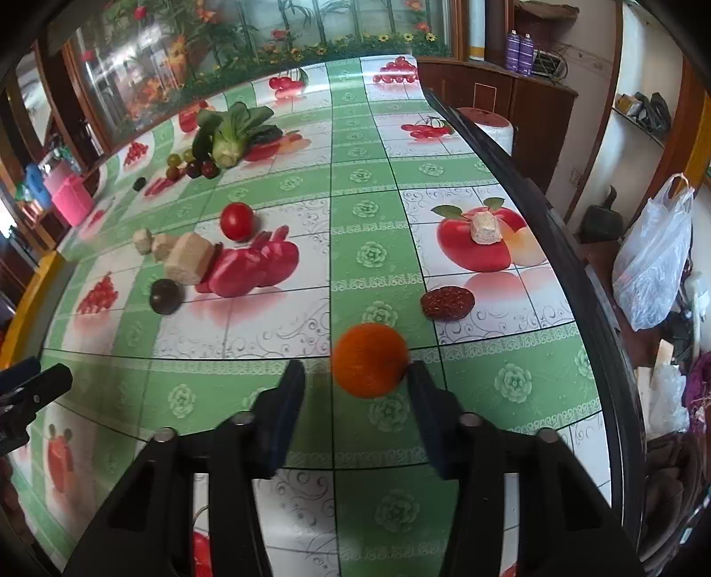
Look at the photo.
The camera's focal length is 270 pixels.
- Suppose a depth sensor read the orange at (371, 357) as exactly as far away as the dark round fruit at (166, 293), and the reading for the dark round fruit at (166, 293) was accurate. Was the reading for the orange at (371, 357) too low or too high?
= too high
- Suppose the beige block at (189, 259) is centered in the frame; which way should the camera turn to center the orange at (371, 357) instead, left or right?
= right
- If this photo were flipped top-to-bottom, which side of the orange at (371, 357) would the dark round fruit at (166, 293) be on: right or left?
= left
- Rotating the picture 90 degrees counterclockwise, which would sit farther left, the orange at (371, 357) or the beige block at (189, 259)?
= the beige block
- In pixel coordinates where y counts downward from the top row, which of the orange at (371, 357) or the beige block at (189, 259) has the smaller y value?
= the beige block
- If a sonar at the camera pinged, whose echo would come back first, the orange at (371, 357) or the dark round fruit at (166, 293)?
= the orange
